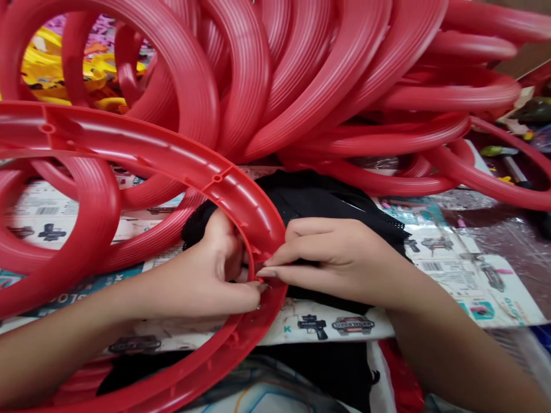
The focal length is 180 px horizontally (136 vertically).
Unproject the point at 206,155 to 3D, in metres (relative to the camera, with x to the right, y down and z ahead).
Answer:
(-0.051, -0.049, 0.131)

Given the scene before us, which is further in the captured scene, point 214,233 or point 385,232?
point 385,232

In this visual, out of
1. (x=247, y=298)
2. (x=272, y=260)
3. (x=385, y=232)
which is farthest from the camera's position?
(x=385, y=232)

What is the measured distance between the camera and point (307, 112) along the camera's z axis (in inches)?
7.06

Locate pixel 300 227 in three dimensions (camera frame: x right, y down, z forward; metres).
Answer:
(0.019, 0.021, 0.142)

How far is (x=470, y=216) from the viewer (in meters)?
0.32

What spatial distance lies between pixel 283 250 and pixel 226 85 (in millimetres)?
217

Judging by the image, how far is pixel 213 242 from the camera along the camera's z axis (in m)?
0.14

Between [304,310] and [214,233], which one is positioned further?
[304,310]

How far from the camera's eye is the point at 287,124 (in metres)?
0.19

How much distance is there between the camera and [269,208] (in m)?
0.16

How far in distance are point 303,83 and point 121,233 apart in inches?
12.44

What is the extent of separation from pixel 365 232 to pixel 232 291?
0.10 m

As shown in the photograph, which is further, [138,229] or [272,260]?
[138,229]

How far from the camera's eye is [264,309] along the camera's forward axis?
164 mm

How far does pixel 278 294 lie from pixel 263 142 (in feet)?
0.66

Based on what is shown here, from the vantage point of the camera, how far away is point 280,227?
0.523 feet

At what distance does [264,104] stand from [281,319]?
0.31 m

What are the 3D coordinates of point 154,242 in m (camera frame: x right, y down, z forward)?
(-0.146, 0.058, 0.212)

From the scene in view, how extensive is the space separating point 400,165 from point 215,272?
392 millimetres

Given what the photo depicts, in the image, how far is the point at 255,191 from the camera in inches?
5.91

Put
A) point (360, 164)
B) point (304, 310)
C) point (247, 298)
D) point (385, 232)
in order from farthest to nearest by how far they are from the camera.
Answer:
1. point (360, 164)
2. point (385, 232)
3. point (304, 310)
4. point (247, 298)

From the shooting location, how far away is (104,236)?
7.53 inches
